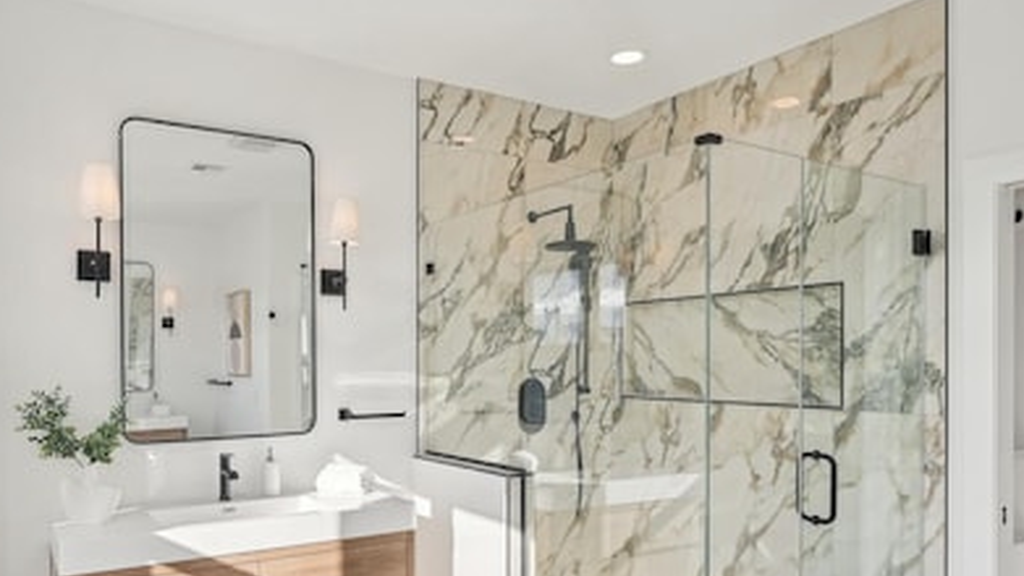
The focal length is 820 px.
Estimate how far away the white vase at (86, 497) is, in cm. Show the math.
Endpoints: (59, 492), (121, 492)
Physical size: about 20.7 cm
Size in the image = 121 - 59 = 62 px
Depth = focal length * physical size / size in the image = 820 * 20.7 / 62 = 273.8 cm
